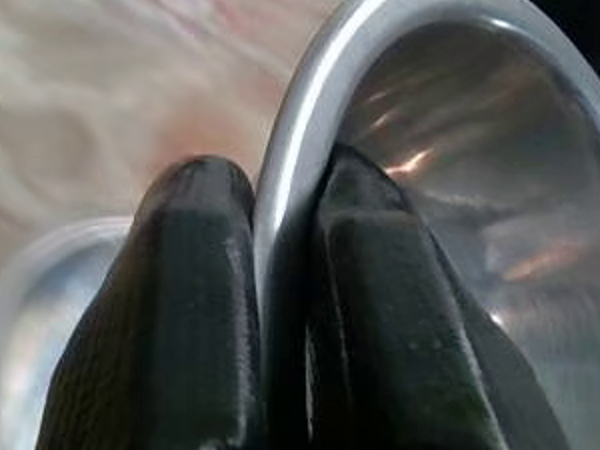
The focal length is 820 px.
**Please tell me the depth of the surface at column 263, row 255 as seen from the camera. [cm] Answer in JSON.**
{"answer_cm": 8.1}

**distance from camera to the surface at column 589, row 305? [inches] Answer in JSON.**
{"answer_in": 6.8}

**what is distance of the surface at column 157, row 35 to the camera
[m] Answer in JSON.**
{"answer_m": 0.538}

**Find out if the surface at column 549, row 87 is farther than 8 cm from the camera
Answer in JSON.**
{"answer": true}

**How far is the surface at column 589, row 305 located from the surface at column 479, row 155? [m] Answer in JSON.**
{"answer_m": 0.040}

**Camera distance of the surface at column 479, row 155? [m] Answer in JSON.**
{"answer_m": 0.158}

